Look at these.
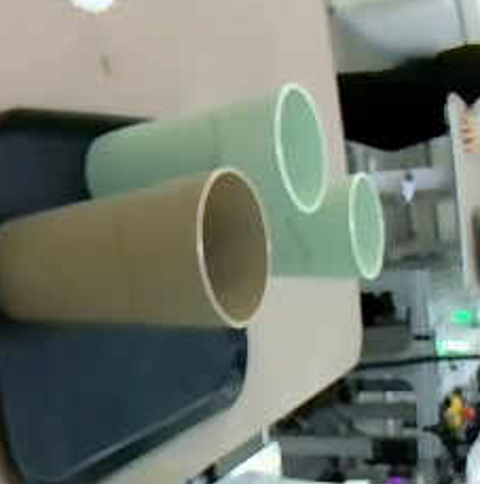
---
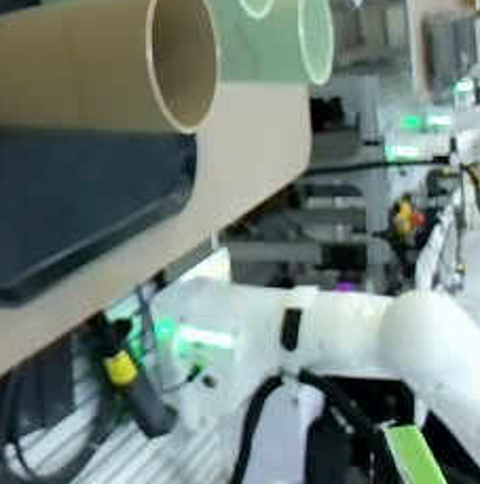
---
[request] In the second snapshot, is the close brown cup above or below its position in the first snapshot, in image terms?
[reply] above
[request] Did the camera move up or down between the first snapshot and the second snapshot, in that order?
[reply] down
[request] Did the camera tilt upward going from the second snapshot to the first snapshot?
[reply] yes
